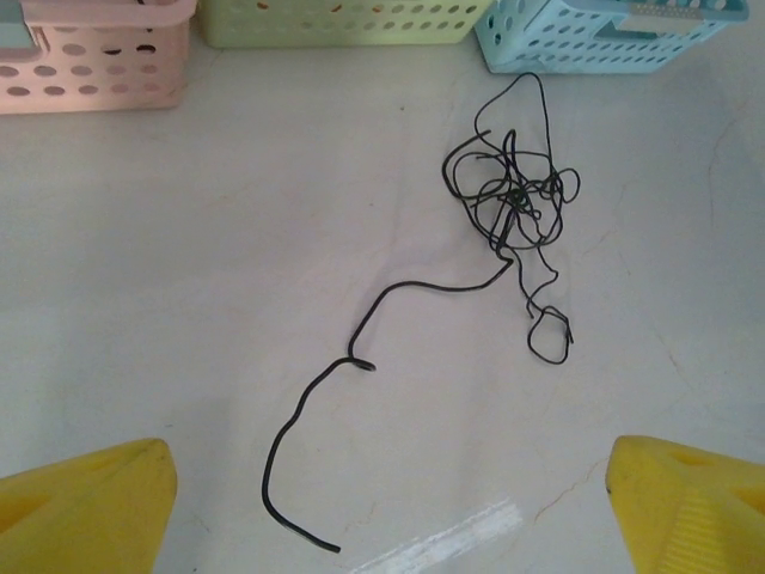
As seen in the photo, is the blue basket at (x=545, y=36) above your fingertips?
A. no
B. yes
B
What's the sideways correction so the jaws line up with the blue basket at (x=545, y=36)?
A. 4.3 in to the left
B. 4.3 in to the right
B
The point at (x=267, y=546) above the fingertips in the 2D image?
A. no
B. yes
A
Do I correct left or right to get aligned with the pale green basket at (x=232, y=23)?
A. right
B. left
B
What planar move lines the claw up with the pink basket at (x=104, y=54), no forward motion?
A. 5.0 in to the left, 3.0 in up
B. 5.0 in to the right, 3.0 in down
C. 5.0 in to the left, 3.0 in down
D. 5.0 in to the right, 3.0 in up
A
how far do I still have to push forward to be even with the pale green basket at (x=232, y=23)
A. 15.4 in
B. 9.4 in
B
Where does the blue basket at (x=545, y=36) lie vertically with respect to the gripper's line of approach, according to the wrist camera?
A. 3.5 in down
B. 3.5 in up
B
